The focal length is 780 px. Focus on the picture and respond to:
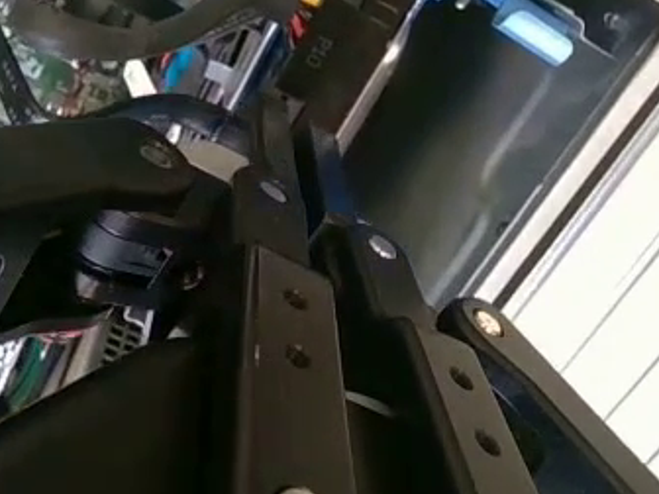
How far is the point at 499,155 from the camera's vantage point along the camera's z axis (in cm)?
20.8

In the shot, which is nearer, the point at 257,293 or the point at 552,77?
the point at 257,293

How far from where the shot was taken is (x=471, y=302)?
0.127m

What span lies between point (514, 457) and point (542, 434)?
2.1 centimetres

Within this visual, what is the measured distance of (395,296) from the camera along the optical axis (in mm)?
117

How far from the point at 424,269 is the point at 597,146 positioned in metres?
0.063

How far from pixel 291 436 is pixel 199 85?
16.9 cm

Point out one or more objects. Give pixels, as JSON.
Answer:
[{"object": "black cable", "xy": [120, 26]}]

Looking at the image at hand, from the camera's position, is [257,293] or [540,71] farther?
[540,71]

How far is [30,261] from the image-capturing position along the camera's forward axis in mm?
103

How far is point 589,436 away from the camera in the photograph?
10.7 cm

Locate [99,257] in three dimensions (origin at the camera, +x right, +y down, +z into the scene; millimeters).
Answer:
(-32, 2, 107)

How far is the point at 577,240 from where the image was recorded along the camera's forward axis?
36.6cm

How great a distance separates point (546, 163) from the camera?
0.184 metres

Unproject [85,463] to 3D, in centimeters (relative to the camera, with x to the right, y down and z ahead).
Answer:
(-2.3, 2.0, 7.2)

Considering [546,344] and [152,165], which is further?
[546,344]

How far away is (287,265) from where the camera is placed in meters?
0.105
